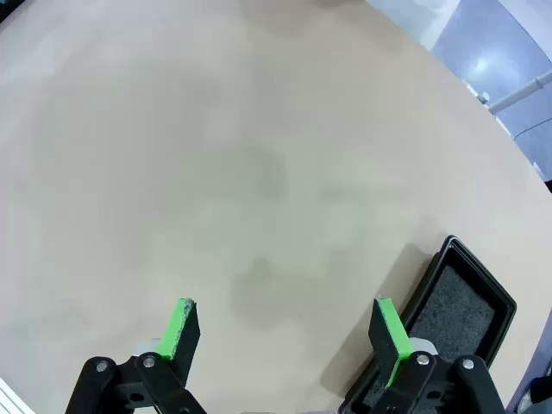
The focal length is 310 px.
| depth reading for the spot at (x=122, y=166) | 24.3 cm |
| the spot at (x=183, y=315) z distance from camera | 11.4 cm |
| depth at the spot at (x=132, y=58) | 25.8 cm |
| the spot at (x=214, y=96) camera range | 26.6 cm |
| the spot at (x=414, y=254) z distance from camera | 27.7 cm |
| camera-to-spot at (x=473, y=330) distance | 26.6 cm |
